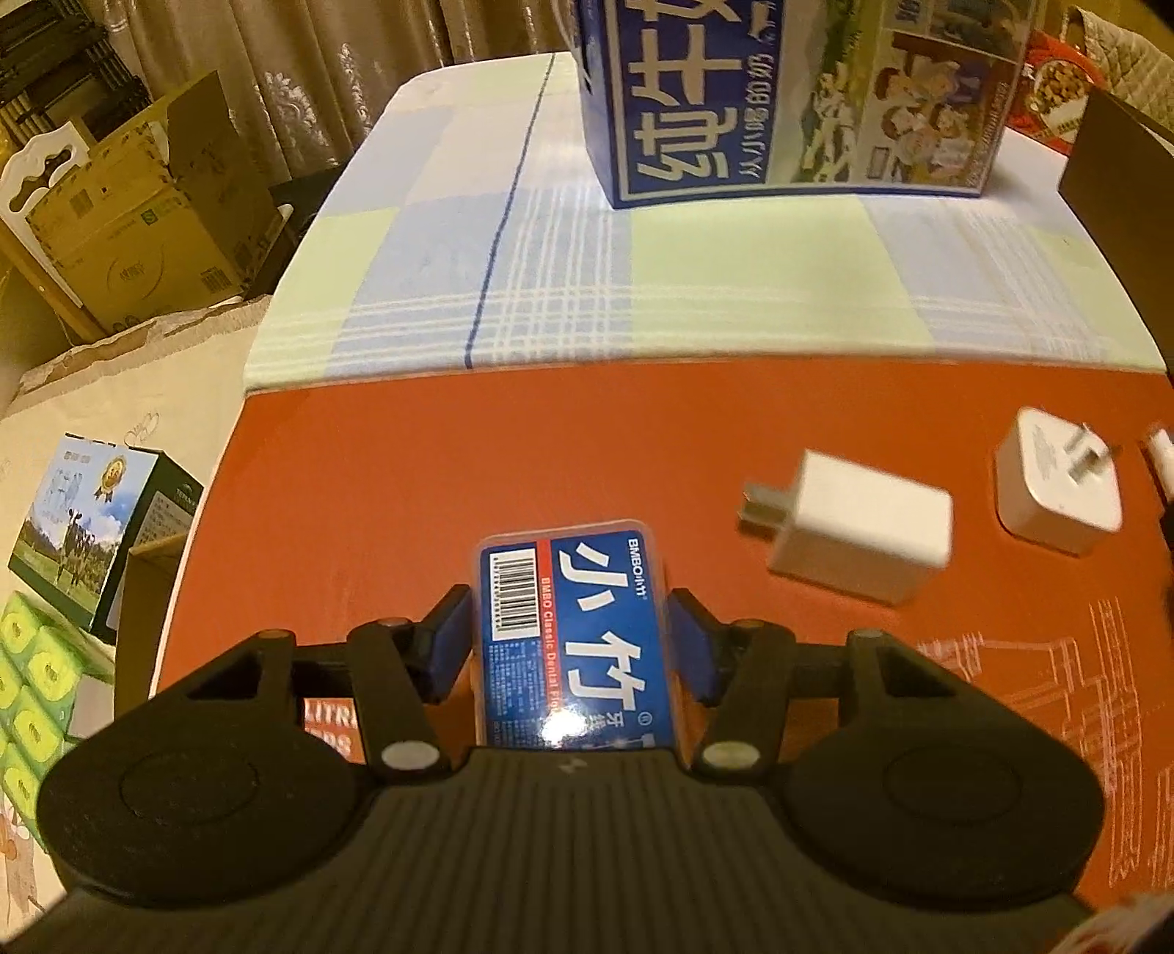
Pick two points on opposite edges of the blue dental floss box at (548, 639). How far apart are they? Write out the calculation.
Real size ~ 4.7 cm
Edges: (478, 644), (663, 633)
Size in pixels = sqrt((663 - 478)**2 + (644 - 633)**2) = 185 px
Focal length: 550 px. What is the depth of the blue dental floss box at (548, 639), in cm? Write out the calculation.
Depth = focal length * real size / size in pixels = 550 * 4.7 / 185 = 14.0 cm
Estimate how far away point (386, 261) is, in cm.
28.6
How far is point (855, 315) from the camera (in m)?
0.229
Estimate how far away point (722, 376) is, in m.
0.221
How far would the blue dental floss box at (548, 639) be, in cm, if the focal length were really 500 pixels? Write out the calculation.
Depth = focal length * real size / size in pixels = 500 * 4.7 / 185 = 12.7 cm
